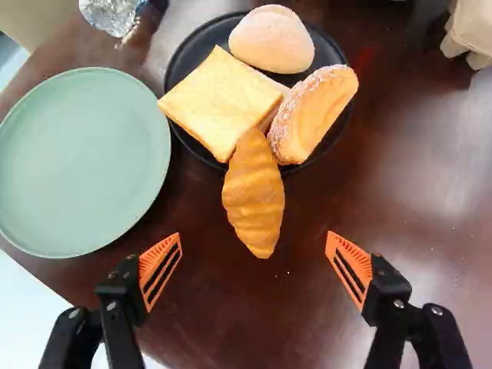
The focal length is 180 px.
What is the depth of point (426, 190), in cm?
23.8
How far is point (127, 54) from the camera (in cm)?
28.2
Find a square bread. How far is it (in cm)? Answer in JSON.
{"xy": [219, 104], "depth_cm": 22.0}
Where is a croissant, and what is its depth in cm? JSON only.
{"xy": [255, 196], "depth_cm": 18.2}
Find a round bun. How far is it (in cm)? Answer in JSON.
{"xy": [272, 40], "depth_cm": 22.3}
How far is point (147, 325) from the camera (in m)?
0.213
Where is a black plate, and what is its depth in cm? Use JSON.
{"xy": [329, 48], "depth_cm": 26.4}
